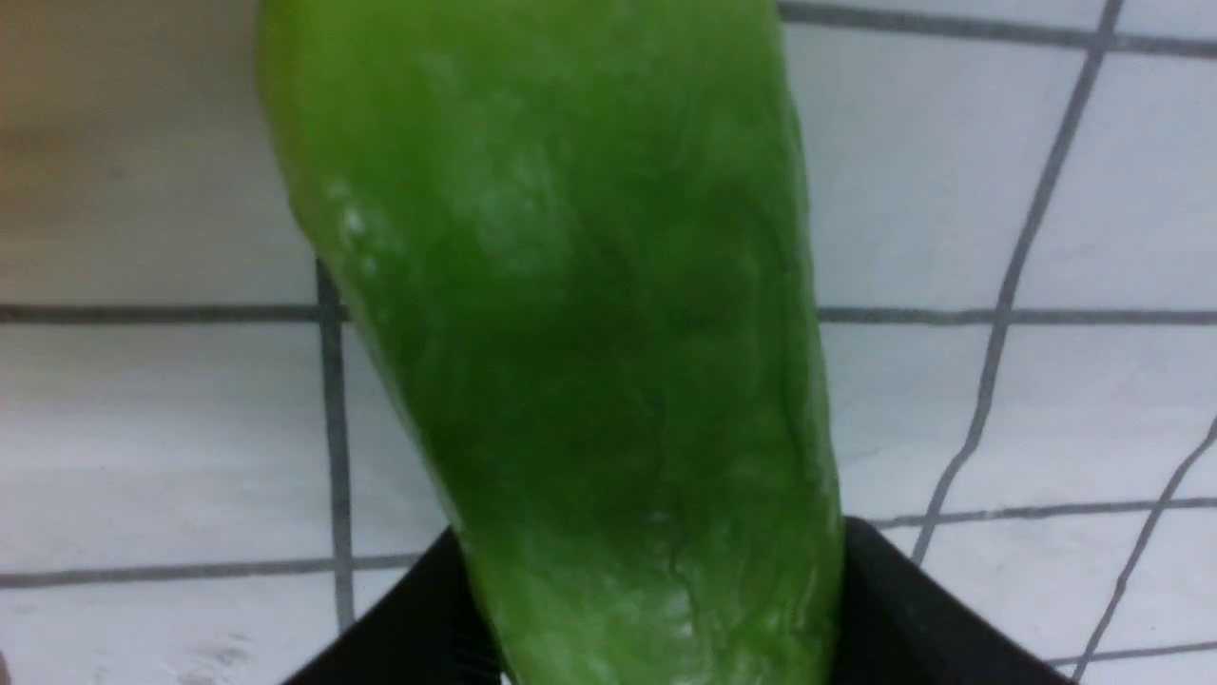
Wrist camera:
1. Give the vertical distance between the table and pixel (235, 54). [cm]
0.0 centimeters
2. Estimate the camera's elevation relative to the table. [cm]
10.4 centimeters
